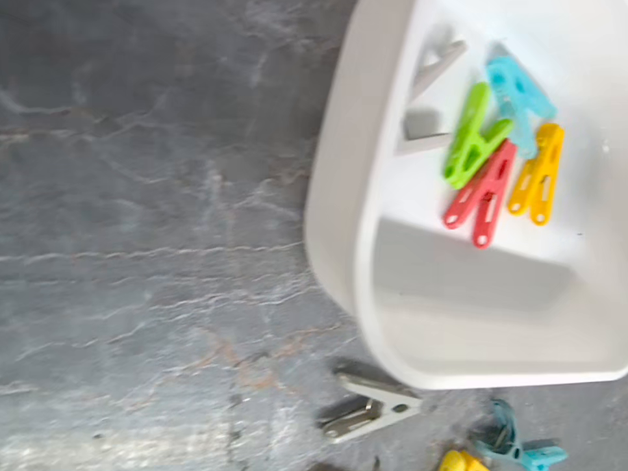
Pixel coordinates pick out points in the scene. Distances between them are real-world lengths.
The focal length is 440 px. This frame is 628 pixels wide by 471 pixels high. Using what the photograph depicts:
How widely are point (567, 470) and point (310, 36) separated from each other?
0.396 metres

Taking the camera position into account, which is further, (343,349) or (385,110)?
(343,349)

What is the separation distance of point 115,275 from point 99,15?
7.4cm

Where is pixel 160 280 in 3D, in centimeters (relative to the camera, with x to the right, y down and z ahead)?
(-5.2, 1.5, 16.5)

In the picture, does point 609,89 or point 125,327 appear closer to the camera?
point 125,327

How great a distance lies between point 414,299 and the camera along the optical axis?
21.7 centimetres

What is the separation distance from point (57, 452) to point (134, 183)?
0.287ft

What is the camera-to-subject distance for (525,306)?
26.4 cm

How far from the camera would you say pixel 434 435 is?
0.830 ft

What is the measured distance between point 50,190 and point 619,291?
0.297 metres

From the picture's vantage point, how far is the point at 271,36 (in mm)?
167

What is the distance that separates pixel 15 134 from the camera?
14.0 centimetres

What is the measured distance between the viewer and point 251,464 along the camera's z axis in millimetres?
195

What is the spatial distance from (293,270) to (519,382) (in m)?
0.108

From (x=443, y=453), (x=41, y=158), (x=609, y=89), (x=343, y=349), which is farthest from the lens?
(x=443, y=453)

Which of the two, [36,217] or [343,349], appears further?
[343,349]

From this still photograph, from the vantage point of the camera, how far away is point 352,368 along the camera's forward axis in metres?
0.212

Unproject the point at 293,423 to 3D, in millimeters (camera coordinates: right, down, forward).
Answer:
(-7, 81, 202)

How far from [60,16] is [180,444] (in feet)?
0.462

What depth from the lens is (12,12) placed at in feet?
0.444

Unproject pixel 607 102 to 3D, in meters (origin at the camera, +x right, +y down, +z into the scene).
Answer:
(0.179, -0.076, 0.241)

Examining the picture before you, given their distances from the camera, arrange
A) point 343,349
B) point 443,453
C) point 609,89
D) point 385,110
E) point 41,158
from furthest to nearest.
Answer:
point 443,453 → point 609,89 → point 343,349 → point 41,158 → point 385,110

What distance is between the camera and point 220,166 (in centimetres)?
16.7
